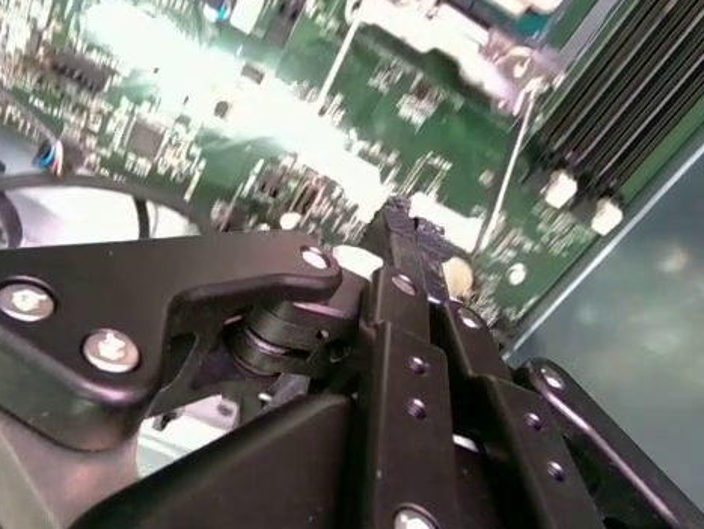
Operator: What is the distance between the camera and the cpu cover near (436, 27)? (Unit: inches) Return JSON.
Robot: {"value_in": 7.3}
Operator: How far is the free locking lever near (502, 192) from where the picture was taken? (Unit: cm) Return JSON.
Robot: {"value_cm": 21.7}
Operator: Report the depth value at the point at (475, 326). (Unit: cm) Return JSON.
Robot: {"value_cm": 12.5}
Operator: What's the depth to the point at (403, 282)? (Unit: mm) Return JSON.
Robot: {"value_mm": 126}
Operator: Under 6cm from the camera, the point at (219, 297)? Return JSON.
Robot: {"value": false}
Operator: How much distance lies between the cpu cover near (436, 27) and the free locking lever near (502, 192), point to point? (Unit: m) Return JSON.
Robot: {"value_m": 0.063}
